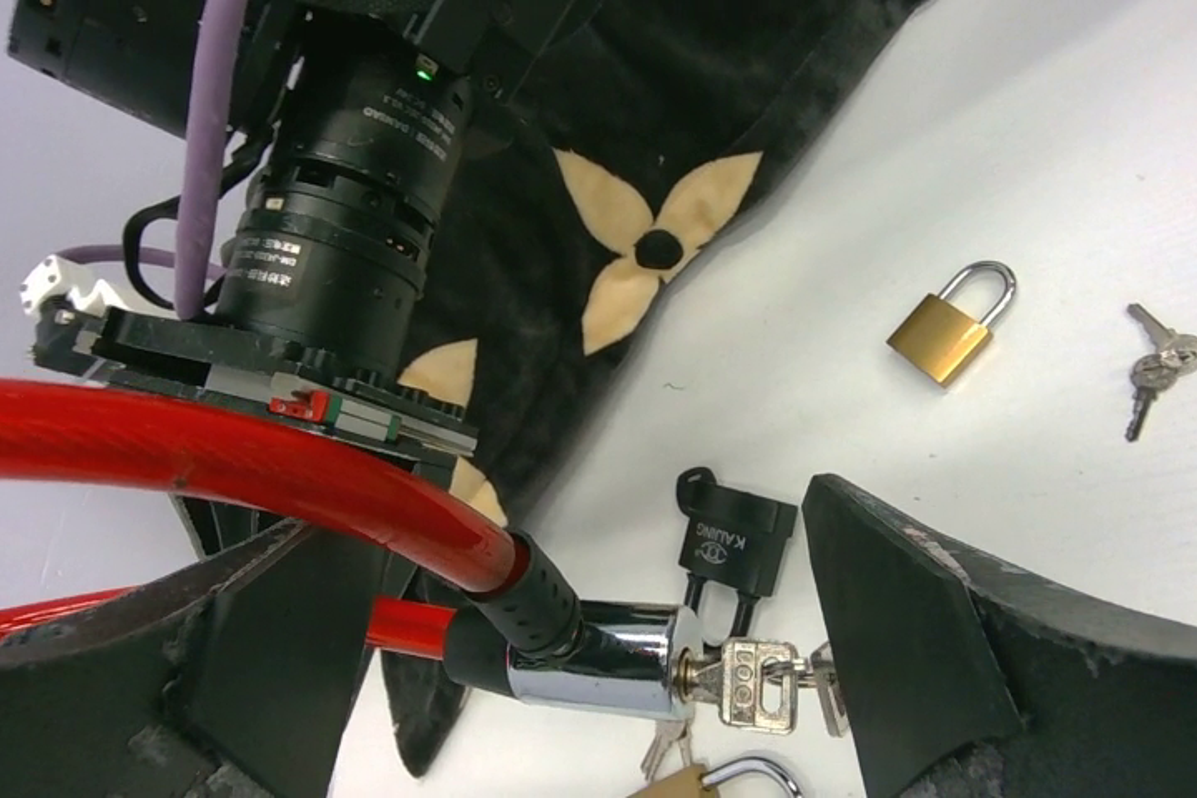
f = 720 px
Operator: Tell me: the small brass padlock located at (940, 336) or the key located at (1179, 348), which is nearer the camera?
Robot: the key
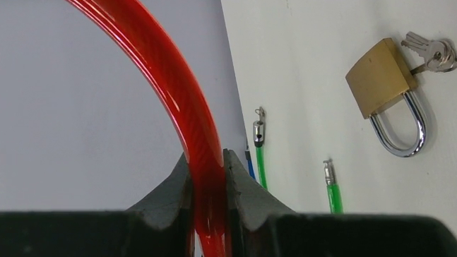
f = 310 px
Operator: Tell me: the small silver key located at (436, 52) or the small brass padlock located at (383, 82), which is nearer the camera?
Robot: the small silver key
